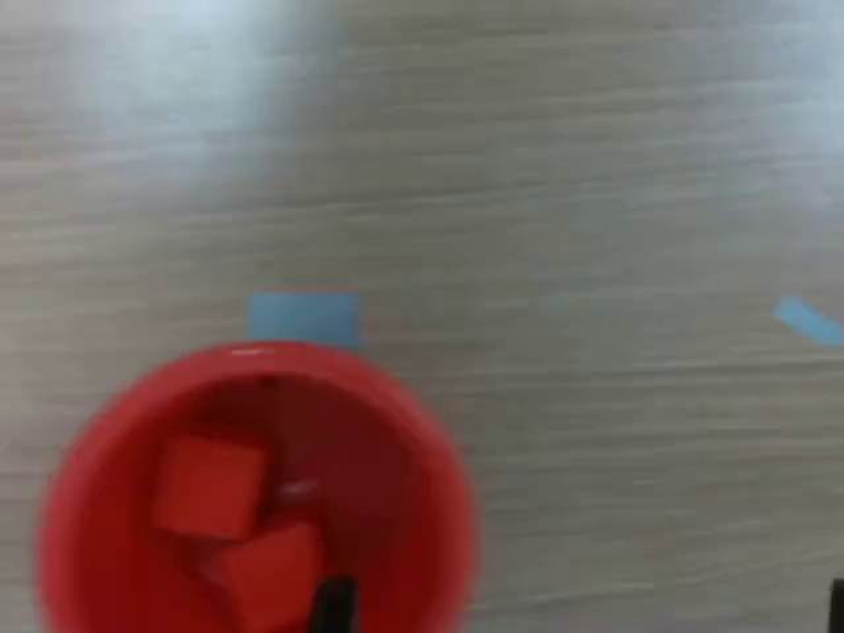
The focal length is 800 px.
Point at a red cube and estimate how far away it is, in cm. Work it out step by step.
Position in the image: (209, 491)
Opposite edges: (158, 476), (260, 496)
Span in pixels = √((260 - 158)² + (496 - 476)²) = 104 px
Physical span ≈ 2.8 cm
Depth = focal length · physical span / span in pixels = 800 · 2.8 / 104 = 21.5 cm
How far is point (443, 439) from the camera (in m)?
0.181
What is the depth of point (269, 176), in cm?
24.3
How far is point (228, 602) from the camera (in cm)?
23.9
